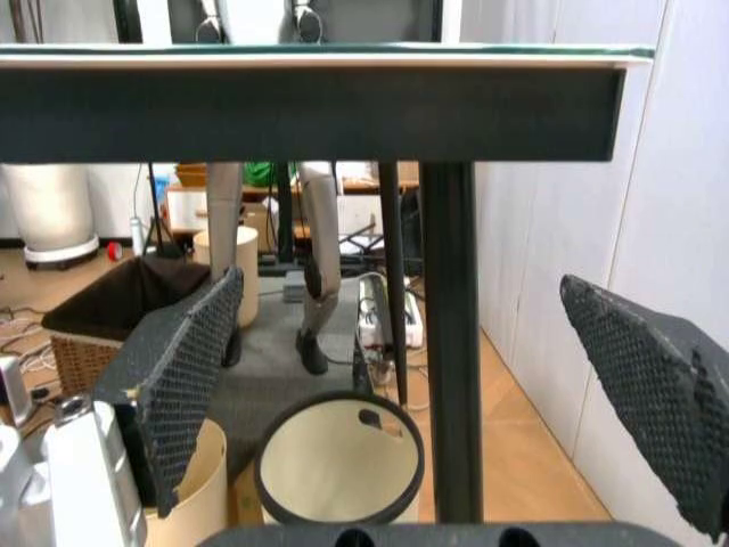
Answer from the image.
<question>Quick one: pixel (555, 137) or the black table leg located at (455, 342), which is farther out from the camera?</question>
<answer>The black table leg located at (455, 342).</answer>
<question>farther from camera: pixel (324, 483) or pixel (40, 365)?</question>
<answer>Pixel (40, 365).</answer>
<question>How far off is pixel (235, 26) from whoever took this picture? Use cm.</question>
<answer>About 97.3 centimetres.</answer>
